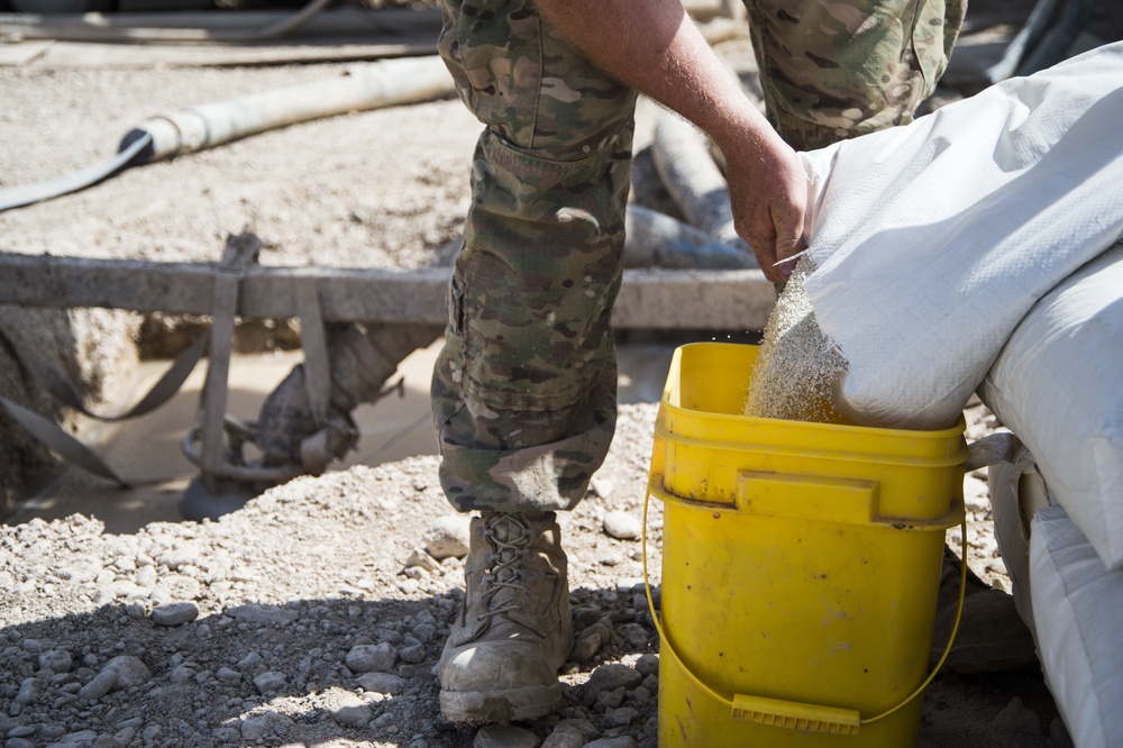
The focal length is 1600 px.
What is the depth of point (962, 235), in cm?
123.4
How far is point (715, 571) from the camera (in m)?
1.293
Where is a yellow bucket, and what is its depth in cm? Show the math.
Pixel: (792, 565)
Endpoints: (755, 346), (822, 744)
Size in the image = √((822 - 755)² + (744 - 346)²) = 404 px
Real size ≈ 32.4 cm
Distance from the camera = focal length × real size / size in the image = 1600 × 32.4 / 404 = 128.3 cm
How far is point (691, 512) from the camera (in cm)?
129.5
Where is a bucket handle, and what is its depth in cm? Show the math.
Pixel: (783, 707)
Endpoints: (648, 608), (902, 707)
Size in the image = √((902 - 648)² + (707 - 608)²) = 273 px
Real size ≈ 22.0 cm
Distance from the camera = focal length × real size / size in the image = 1600 × 22.0 / 273 = 128.9 cm
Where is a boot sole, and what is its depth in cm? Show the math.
Pixel: (499, 704)
Endpoints: (440, 710), (560, 699)
Size in the image = √((560 - 440)² + (710 - 699)²) = 121 px
Real size ≈ 10.7 cm
Distance from the camera = focal length × real size / size in the image = 1600 × 10.7 / 121 = 141.5 cm
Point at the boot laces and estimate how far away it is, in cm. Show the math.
Pixel: (505, 565)
Endpoints: (499, 614), (511, 514)
Size in the image = √((511 - 499)² + (614 - 514)²) = 101 px
Real size ≈ 9.5 cm
Distance from the camera = focal length × real size / size in the image = 1600 × 9.5 / 101 = 150.5 cm
